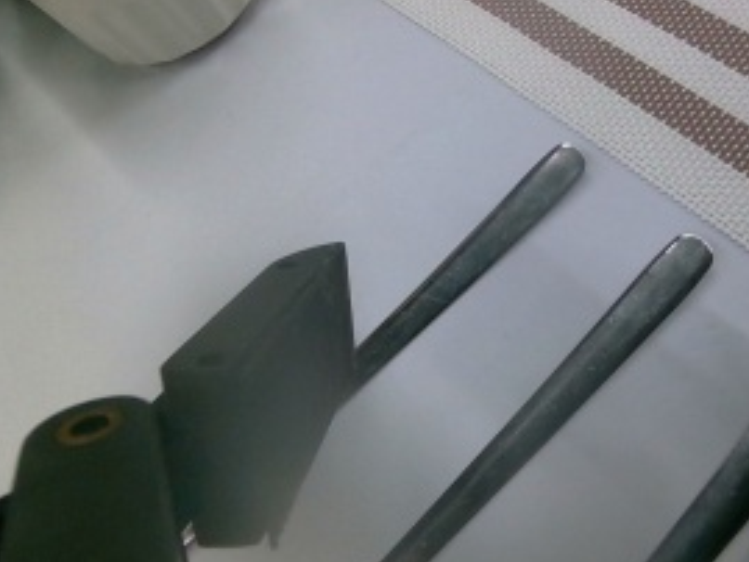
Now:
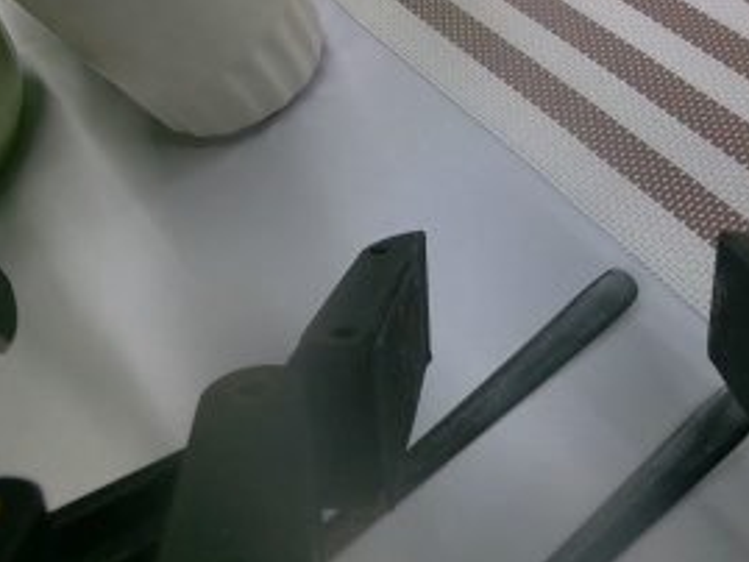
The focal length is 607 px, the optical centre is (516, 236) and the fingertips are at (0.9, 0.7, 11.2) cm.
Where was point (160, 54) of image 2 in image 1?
out of view
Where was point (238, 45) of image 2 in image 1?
out of view
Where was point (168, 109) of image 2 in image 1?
[104, 37]
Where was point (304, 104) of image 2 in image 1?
[248, 27]
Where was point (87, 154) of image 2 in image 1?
[31, 94]
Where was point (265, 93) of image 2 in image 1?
[204, 15]
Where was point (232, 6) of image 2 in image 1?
out of view
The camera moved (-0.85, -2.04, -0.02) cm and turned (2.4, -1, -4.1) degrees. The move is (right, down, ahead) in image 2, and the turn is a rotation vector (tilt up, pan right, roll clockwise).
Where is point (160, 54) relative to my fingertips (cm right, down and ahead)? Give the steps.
Same point in image 1: out of view, so can't triangulate
Estimated depth ≈ 15.0 cm
Right of the camera = (x − centre x) × depth / focal length = (160 − 516) × 15.0 / 607 = -8.8 cm
Down from the camera = (y − centre y) × depth / focal length = (54 − 236) × 15.0 / 607 = -4.5 cm
Offset = (right, down, depth) − fingertips = (-8.8, -4.5, 15.0) − (0.9, 0.7, 11.2) = (-9.7, -5.2, 3.8) cm
If I closed now, would that point be between the fingertips? no
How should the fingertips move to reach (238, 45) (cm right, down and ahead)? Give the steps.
Same point in image 1: out of view, so can't triangulate
Estimated depth ≈ 15.9 cm
Right of the camera ≈ -7.4 cm
Down from the camera ≈ -5.1 cm
Offset = (right, down, depth) − fingertips = (-7.4, -5.1, 15.9) − (0.9, 0.7, 11.2) = (-8.3, -5.8, 4.7) cm
If I closed now, would that point be between the fingertips? no
